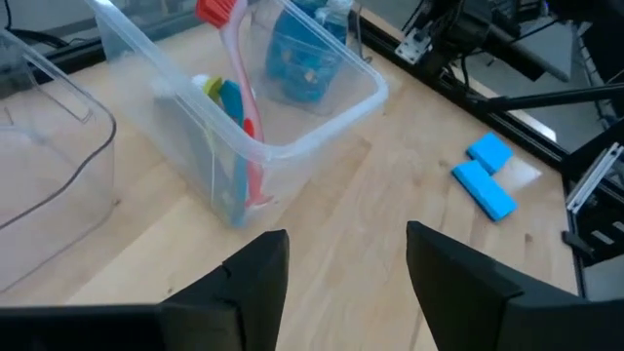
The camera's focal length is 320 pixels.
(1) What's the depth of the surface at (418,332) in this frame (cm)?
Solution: ~33.3 cm
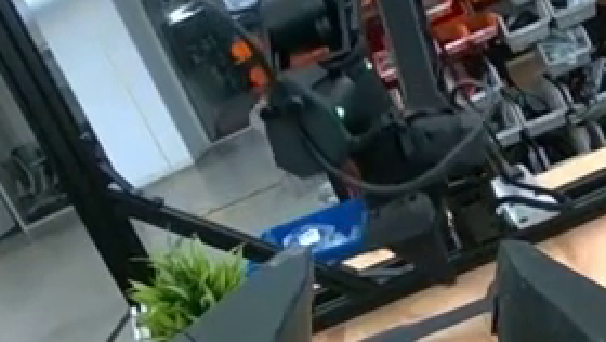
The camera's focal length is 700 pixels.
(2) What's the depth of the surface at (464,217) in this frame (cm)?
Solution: ~73.3 cm
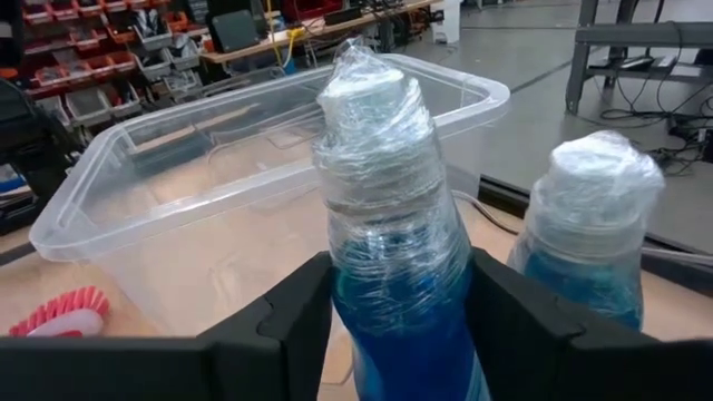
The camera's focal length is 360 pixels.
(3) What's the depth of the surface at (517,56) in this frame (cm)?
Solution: ~368.2 cm
